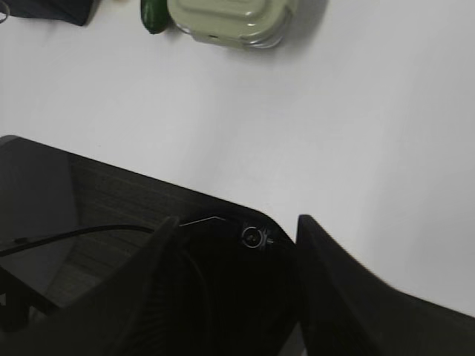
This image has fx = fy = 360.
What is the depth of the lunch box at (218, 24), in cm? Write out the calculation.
Physical size ≈ 9.1 cm
Edge pixels: (174, 24), (289, 24)
Size in the image = 289 - 174 = 115 px
Distance = focal length · physical size / size in the image = 360 · 9.1 / 115 = 28.5 cm
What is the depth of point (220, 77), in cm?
33.5
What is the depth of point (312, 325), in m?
0.10
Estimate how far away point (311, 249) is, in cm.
9.6
